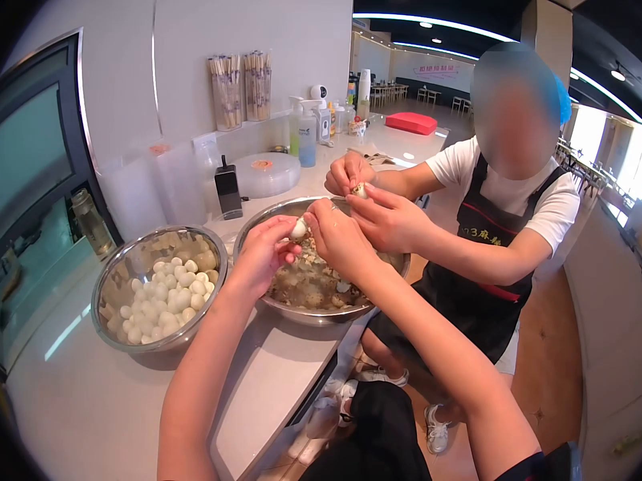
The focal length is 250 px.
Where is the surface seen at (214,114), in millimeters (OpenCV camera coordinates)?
(-333, -380, 631)

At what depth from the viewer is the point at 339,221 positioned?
28.8 cm

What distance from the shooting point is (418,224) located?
31.3cm

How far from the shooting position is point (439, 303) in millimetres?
721

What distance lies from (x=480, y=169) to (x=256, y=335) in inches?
26.73

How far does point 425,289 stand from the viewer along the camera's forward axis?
0.758 m

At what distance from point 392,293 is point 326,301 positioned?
126mm

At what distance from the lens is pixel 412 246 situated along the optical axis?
33.5 centimetres

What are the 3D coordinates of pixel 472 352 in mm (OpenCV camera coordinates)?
(162, 123, 210)

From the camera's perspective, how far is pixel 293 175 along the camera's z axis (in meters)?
0.750

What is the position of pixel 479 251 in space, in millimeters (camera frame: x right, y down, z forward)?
(253, 18, 338)

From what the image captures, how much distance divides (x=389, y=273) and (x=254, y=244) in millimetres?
164

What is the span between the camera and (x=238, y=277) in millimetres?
263

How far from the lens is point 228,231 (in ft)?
1.831

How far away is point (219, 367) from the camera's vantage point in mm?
244
